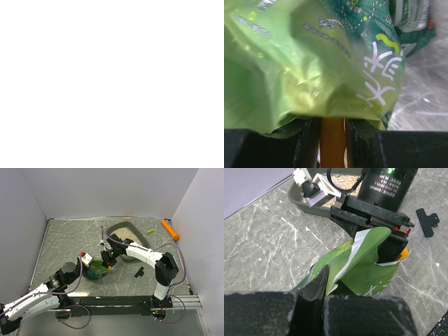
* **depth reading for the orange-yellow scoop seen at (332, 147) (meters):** 0.105
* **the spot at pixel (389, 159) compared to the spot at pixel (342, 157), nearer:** spot at pixel (389, 159)
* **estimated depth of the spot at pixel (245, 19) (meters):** 0.105
